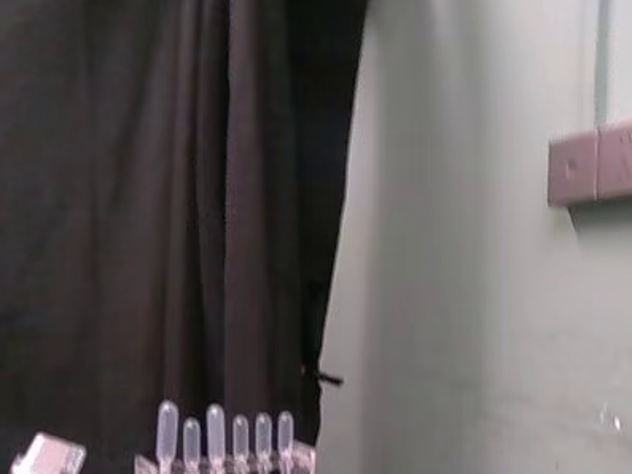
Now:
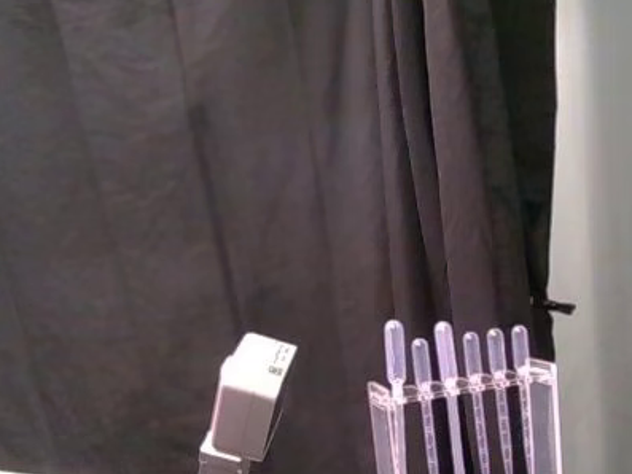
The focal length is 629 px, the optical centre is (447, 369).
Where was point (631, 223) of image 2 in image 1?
[399, 314]
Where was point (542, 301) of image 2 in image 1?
[313, 372]
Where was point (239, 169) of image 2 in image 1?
[2, 199]
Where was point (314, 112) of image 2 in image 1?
[100, 158]
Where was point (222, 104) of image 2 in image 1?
out of view
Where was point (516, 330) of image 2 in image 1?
[283, 418]
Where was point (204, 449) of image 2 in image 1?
out of view
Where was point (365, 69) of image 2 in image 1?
[162, 131]
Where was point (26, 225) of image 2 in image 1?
out of view
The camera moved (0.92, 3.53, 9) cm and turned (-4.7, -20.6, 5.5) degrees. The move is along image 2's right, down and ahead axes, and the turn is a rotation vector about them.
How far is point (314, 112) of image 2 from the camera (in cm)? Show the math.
In image 1: (100, 158)
Lens distortion: small
Without the rotation = (100, 158) rotated by (4.7, 20.6, -5.5) degrees = (332, 150)
Disparity in y = 150 - 112 = 38 px
Pixels from centre = 150 - 369 = -219 px
Depth = (focal length · move down - pixels from centre · move ahead) / disparity = (629 · 3.53 - (-219) · 9) / 38 = (2220.37 - (-1971)) / 38 = 4191.37 / 38 = 110.3 cm
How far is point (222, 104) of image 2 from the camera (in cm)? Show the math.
In image 1: out of view, so can't triangulate
Depth ≈ 107.1 cm
